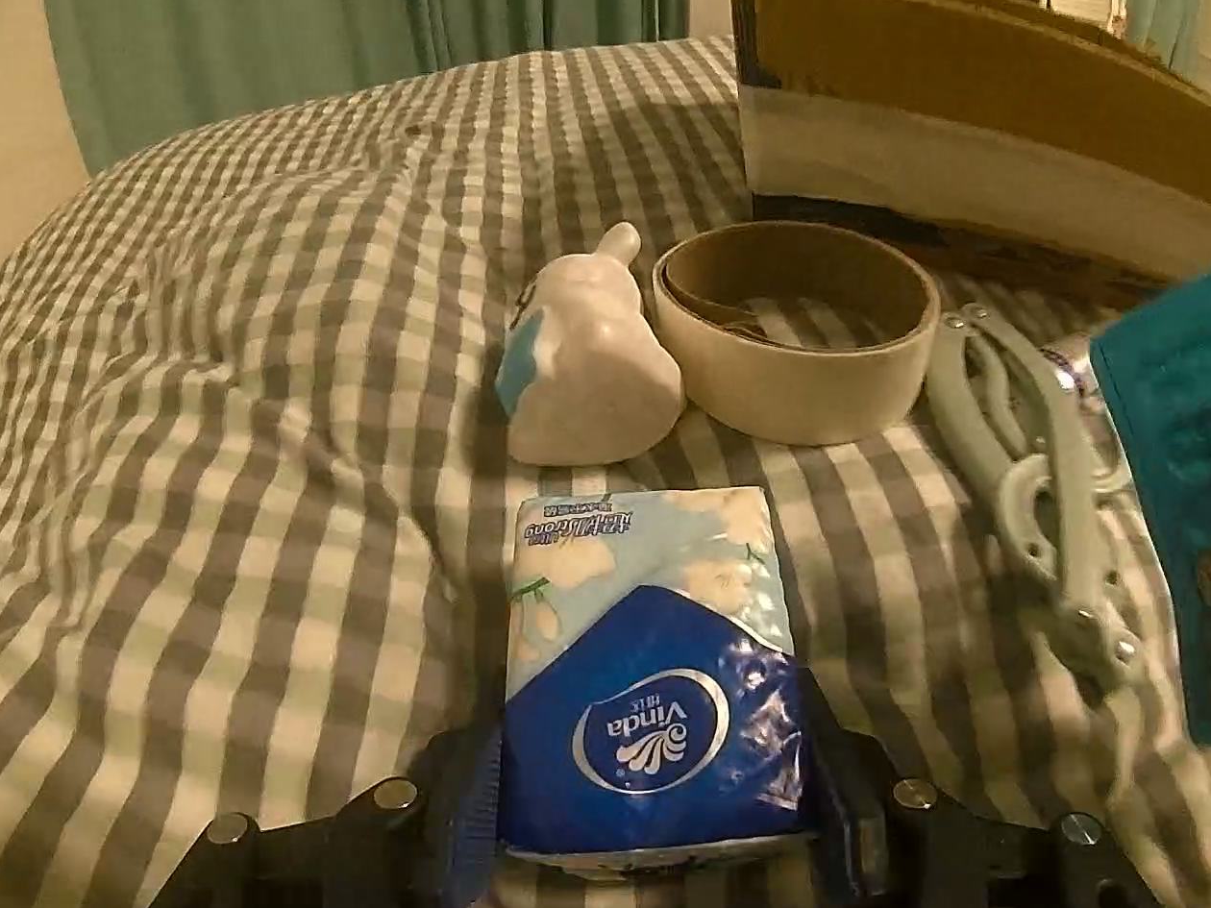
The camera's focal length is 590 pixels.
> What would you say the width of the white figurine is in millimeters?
I'd estimate 42 millimetres.
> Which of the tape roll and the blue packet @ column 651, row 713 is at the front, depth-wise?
The blue packet is the nearer one.
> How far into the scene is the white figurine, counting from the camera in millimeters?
138 millimetres from the camera.
